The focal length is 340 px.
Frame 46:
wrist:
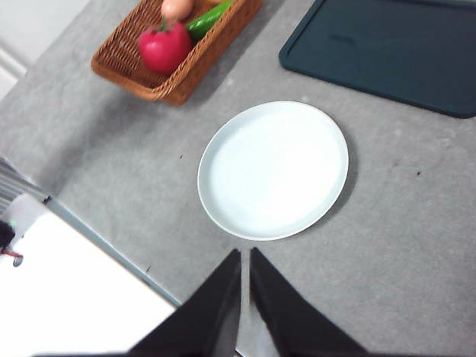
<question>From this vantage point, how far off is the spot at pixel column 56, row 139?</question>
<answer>24.0 inches</answer>
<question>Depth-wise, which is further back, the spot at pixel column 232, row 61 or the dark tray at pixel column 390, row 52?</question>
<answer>the spot at pixel column 232, row 61</answer>
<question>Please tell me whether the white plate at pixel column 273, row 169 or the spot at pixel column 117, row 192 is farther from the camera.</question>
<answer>the spot at pixel column 117, row 192</answer>
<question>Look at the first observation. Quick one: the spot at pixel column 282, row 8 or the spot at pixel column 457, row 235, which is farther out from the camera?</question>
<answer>the spot at pixel column 282, row 8</answer>
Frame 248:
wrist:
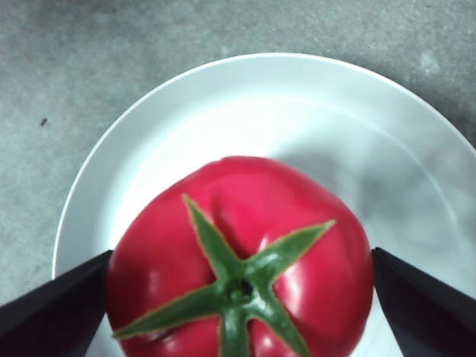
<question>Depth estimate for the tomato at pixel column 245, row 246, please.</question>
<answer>3.3 inches</answer>
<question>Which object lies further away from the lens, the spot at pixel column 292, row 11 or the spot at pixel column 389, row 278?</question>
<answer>the spot at pixel column 292, row 11</answer>
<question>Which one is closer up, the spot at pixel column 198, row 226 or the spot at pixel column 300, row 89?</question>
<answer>the spot at pixel column 198, row 226</answer>
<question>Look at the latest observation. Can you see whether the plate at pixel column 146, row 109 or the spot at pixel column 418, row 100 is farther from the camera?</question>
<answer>the plate at pixel column 146, row 109</answer>
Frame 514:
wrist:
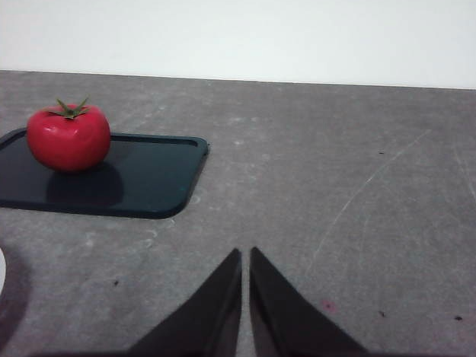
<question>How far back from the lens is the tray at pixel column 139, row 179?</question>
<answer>15.0 inches</answer>
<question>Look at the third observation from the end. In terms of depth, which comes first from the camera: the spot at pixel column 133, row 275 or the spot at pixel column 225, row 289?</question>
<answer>the spot at pixel column 225, row 289</answer>
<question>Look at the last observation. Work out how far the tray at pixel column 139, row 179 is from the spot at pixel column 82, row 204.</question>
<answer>2.5 inches</answer>
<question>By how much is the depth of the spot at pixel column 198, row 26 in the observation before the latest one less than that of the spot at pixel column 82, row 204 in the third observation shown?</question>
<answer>6.8 inches</answer>
